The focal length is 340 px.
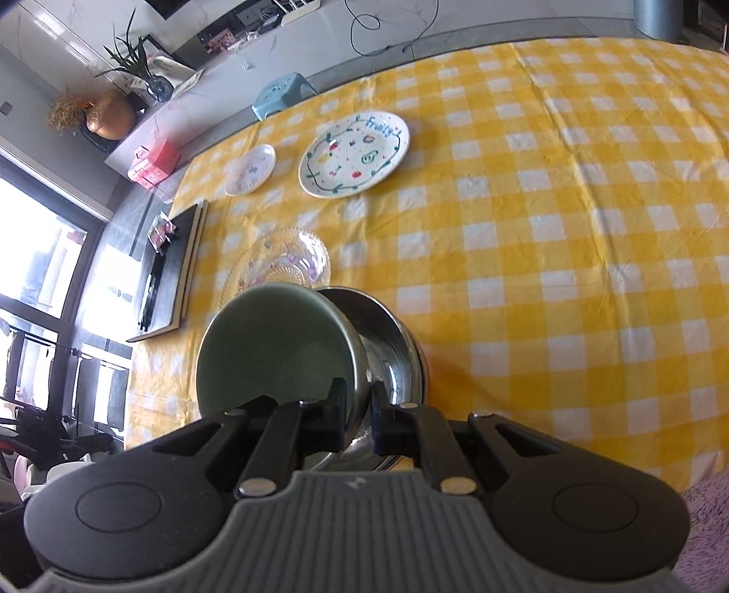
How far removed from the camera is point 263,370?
0.175m

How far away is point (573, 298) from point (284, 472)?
25.6 cm

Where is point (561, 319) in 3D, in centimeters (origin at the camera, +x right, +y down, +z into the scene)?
(15.7, 0.9, 23.3)

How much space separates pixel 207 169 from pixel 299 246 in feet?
1.136

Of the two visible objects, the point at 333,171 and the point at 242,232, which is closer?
the point at 333,171

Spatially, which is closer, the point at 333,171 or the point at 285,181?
the point at 333,171

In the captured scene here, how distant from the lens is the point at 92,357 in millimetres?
1559

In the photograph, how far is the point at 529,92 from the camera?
316 mm

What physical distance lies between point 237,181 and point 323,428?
1.596ft

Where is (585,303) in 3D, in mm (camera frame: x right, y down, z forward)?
(178, -3, 227)

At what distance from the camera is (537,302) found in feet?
0.806

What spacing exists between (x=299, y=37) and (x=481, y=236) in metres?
1.434

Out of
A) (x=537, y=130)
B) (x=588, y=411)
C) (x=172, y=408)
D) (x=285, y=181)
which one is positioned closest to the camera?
(x=588, y=411)

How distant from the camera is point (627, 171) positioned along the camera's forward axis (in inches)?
9.37

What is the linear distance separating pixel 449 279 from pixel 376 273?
0.071 meters

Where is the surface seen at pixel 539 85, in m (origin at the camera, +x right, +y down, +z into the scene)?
(0.224, -0.275, 0.314)

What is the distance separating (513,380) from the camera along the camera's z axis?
235 millimetres

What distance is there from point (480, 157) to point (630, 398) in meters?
0.268

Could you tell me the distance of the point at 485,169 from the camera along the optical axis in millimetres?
307

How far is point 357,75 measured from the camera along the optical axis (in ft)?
3.841

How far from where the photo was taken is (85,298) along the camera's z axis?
1727 millimetres

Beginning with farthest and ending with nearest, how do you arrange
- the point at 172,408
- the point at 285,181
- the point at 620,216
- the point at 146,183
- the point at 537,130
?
the point at 146,183, the point at 285,181, the point at 172,408, the point at 537,130, the point at 620,216

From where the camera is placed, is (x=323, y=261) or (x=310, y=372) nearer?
(x=310, y=372)
